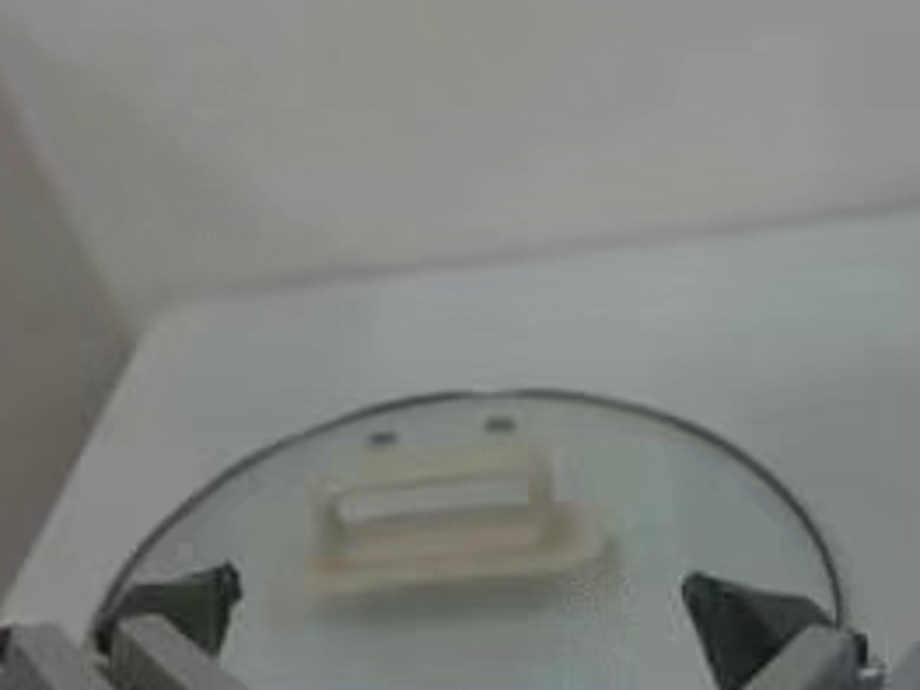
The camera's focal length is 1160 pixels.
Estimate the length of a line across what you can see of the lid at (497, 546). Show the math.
Physical size: about 27.5 cm
Edges: (145, 546), (823, 546)
Size in the image = 823 - 145 = 678 px
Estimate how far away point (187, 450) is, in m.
0.554
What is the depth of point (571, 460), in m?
0.493
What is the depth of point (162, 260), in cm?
69.5
